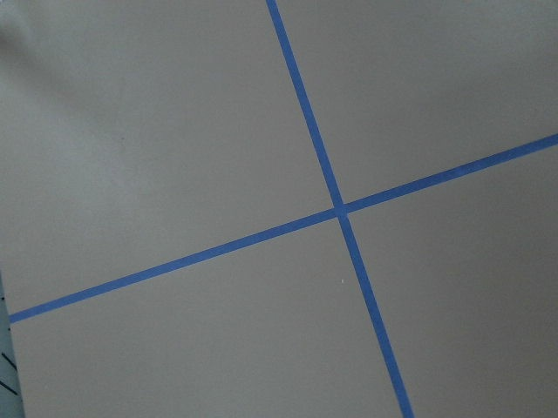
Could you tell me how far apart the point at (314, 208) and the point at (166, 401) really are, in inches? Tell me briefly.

From the point at (314, 208) to the point at (166, 401) it is 9.8 inches.

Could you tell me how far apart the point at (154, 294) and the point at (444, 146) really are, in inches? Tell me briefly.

From the point at (154, 294) to the point at (444, 146) it is 13.1 inches.

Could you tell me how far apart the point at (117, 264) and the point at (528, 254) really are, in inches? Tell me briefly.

From the point at (117, 264) to the point at (528, 254) it is 16.3 inches.

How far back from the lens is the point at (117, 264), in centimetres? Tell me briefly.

Seen from the camera, the point at (117, 264) lies at a depth of 44.4 centimetres.

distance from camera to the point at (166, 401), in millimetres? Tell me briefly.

The range from the camera to the point at (166, 401) is 415 millimetres.

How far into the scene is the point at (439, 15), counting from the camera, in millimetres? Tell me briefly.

In camera coordinates, the point at (439, 15) has a depth of 413 millimetres.

